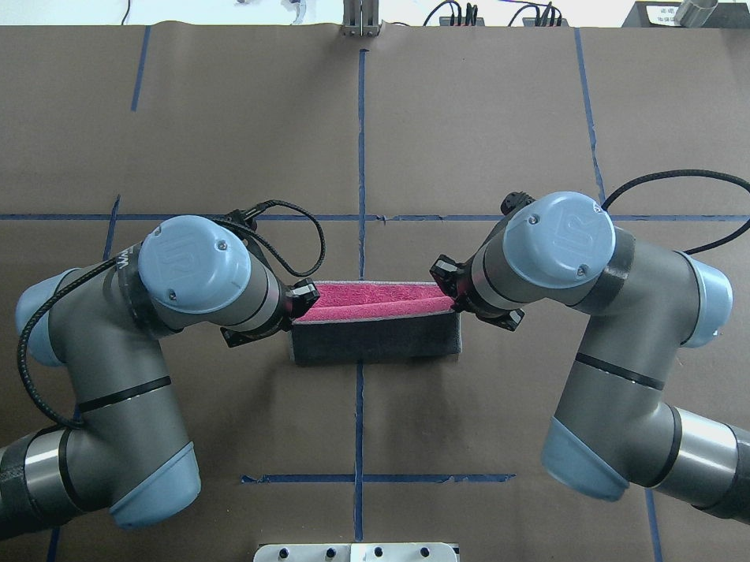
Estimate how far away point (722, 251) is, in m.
0.89
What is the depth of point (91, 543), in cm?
72.4
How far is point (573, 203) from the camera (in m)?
0.43
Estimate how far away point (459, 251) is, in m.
0.88
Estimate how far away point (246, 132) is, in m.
0.95
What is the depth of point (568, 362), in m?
0.82
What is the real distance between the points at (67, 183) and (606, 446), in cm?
88.9
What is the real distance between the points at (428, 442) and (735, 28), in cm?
97.2
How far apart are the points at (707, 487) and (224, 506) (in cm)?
56.9
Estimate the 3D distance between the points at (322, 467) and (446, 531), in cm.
18.6
